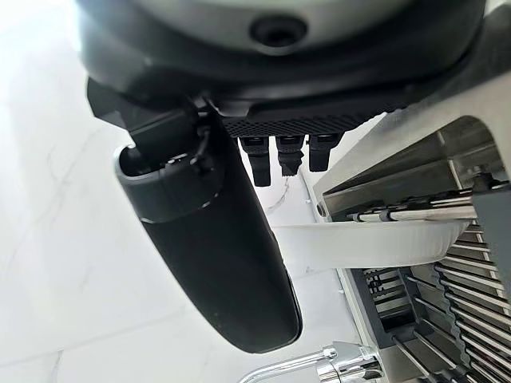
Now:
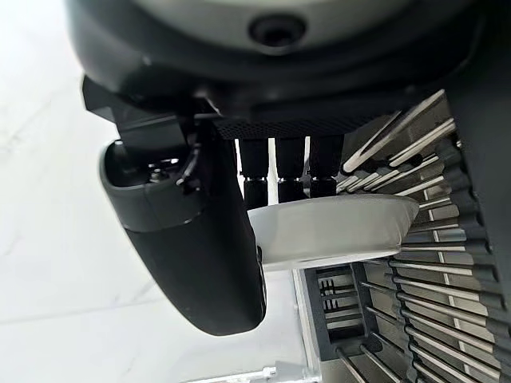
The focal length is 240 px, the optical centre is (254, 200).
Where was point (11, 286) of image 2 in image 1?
[92, 307]
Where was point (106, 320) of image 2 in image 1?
[178, 320]
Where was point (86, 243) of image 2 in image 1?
[145, 260]
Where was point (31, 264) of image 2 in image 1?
[104, 285]
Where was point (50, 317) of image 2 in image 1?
[131, 325]
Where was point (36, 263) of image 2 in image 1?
[108, 284]
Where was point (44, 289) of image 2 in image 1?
[120, 304]
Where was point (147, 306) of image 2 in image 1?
hidden
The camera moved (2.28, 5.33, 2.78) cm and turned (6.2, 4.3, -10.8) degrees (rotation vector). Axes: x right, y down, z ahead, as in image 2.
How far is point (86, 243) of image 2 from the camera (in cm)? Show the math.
Match in image 1: (145, 260)
Lens distortion: small
Without the rotation = (145, 260) rotated by (-6.2, -4.3, 10.8) degrees = (106, 266)
Shift in y = 266 − 243 = 23 px
Pixels from centre = 266 − 200 = 66 px
Depth = (focal length × move down − pixels from centre × move ahead) / shift = (240 × 5.33 − 66 × 2.78) / 23 = (1279.2 − 183.48) / 23 = 1095.72 / 23 = 47.6 cm
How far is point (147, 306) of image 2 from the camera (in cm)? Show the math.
Match in image 1: hidden, so can't triangulate
Depth by eye ≈ 46.6 cm
